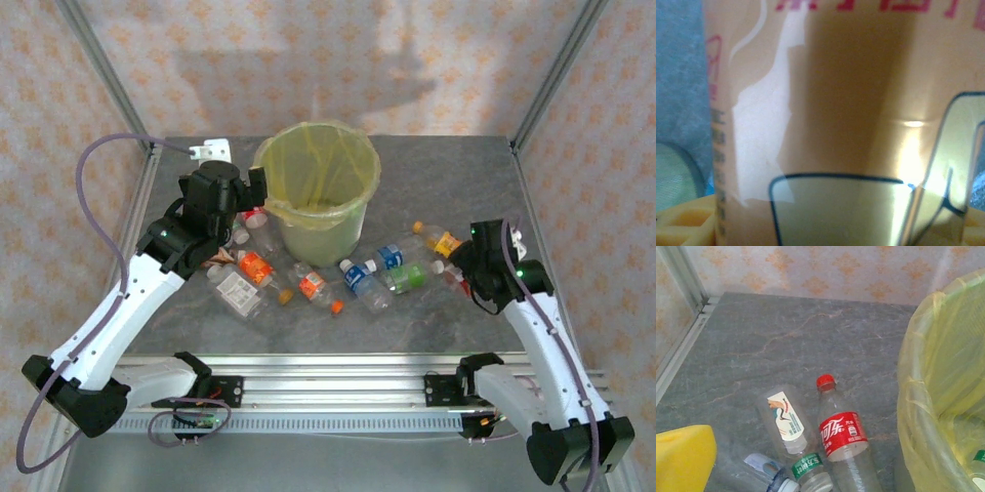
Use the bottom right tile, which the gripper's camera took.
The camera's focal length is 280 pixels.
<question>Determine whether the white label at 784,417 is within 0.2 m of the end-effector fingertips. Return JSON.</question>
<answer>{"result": false}</answer>
